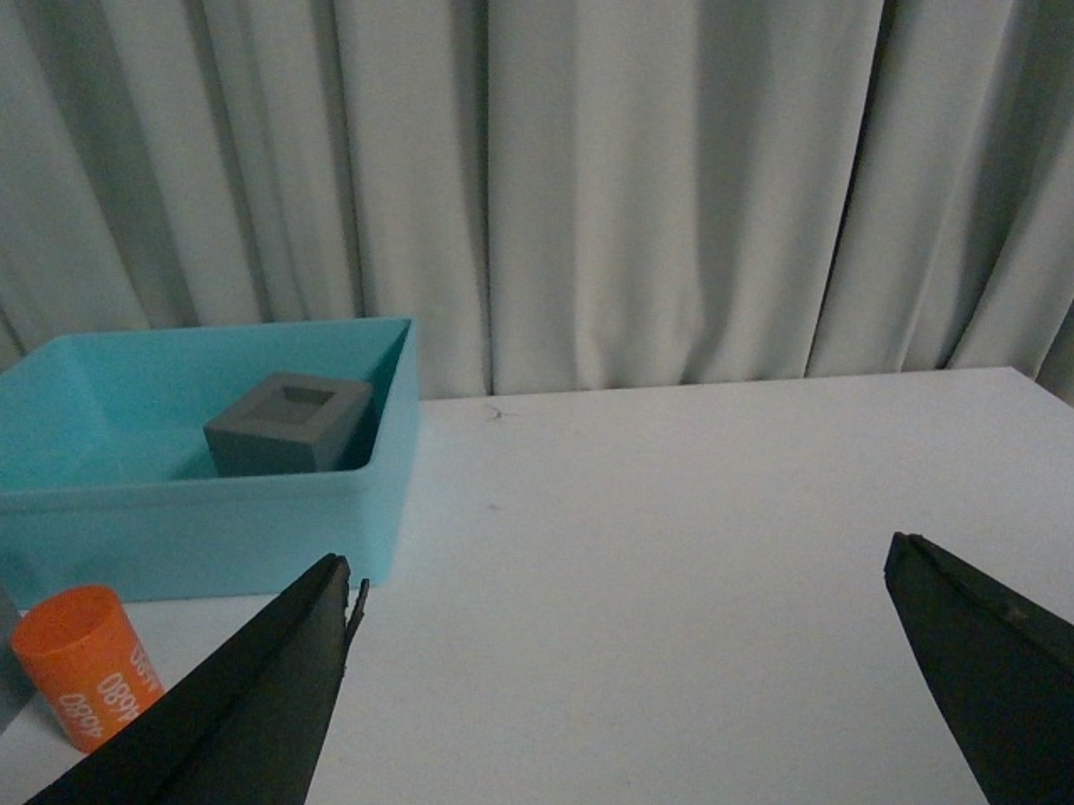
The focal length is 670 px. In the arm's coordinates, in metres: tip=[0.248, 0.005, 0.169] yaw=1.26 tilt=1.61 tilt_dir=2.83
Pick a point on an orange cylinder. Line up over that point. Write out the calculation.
Orange cylinder: pixel (84, 663)
Going straight down, the gripper lands: below the picture
Gap right in the picture ≈ -0.242 m
Gap up in the picture ≈ 0.155 m
Picture right, in the arm's axes = (cos(yaw), sin(yaw)) = (cos(1.26), sin(1.26)) = (0.306, 0.952)
Picture up, in the arm's axes = (-sin(yaw), cos(yaw)) = (-0.952, 0.306)
Move = gap right * picture right + gap up * picture up = -0.242 * (0.306, 0.952) + 0.155 * (-0.952, 0.306) = (-0.222, -0.183) m
New position = tip + move = (0.248, 0.005) + (-0.222, -0.183) = (0.026, -0.178) m
Length of the move = sqrt((-0.222)^2 + (-0.183)^2) = 0.288 m
Lined up before the move (within 0.02 m)? 0.288 >= 0.02, so no
